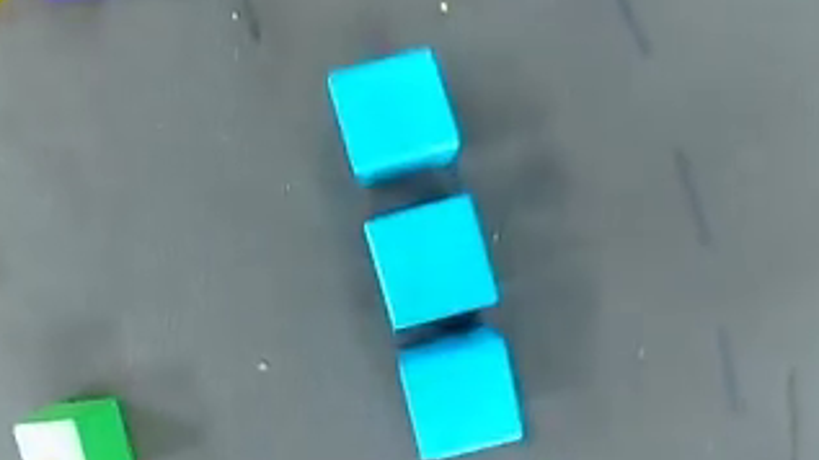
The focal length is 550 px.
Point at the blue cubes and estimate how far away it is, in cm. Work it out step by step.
Position in the image: (427, 259)
Edges: (417, 207), (447, 320)
Span in the image = √((447 − 417)² + (320 − 207)²) = 117 px
True span ≈ 3.1 cm
Distance from the camera = focal length × true span / span in the image = 550 × 3.1 / 117 = 14.6 cm
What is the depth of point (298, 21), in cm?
17.0
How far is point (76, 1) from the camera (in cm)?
17.5
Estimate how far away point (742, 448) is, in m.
0.17
